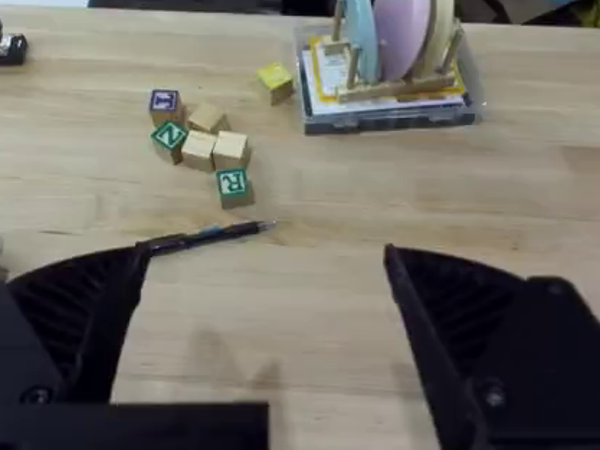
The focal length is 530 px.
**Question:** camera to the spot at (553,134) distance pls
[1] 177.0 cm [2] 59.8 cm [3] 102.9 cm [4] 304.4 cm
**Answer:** 2

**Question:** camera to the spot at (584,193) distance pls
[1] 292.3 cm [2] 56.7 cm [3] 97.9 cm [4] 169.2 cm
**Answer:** 2

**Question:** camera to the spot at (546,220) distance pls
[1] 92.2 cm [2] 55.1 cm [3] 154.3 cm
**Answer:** 2

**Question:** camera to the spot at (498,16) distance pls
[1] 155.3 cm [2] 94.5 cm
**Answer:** 1

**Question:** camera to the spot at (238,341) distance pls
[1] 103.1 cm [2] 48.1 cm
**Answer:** 2

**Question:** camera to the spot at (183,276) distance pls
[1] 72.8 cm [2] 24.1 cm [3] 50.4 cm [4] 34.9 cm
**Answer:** 3

